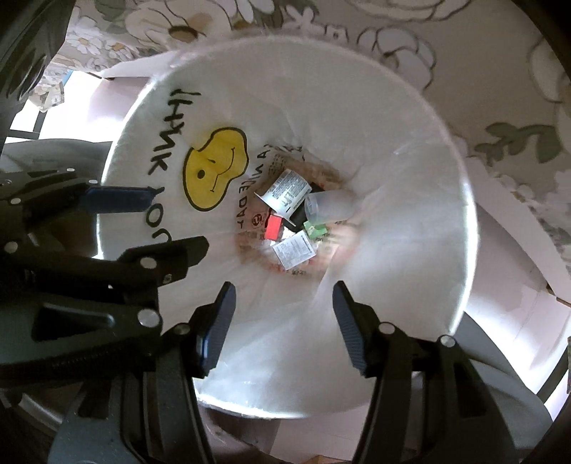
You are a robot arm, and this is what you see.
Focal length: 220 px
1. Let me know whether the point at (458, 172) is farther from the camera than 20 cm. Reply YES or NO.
NO
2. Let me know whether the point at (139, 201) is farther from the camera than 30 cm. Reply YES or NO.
NO
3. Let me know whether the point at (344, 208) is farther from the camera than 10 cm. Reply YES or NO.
YES
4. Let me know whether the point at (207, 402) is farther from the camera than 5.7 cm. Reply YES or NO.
YES
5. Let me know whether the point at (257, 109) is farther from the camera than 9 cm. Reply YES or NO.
YES
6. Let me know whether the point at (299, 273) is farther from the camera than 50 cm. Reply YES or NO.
NO
